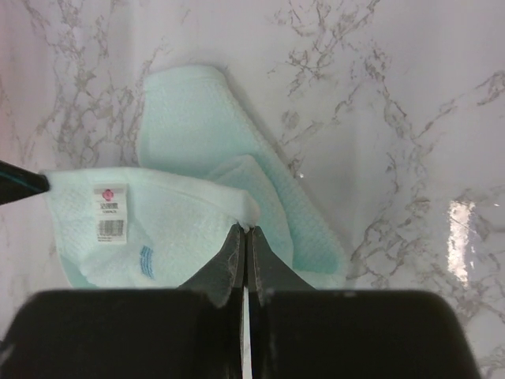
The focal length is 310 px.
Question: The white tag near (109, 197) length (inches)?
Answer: 1.9

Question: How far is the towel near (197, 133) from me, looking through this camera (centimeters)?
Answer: 24.3

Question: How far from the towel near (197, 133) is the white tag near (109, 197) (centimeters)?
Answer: 8.5

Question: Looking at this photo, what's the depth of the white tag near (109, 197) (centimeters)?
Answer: 24.1

